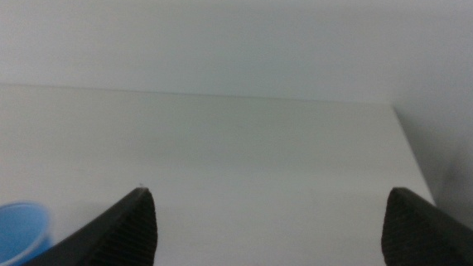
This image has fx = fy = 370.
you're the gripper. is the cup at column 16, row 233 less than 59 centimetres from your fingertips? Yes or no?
yes
